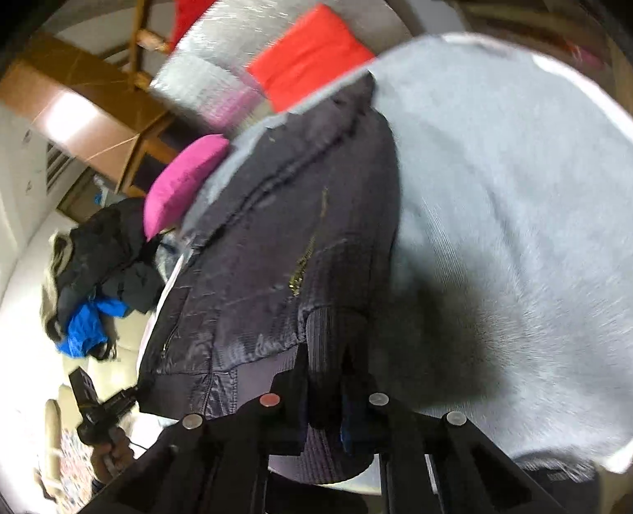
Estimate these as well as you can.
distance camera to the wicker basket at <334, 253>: no wicker basket in view
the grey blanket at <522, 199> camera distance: 151 mm
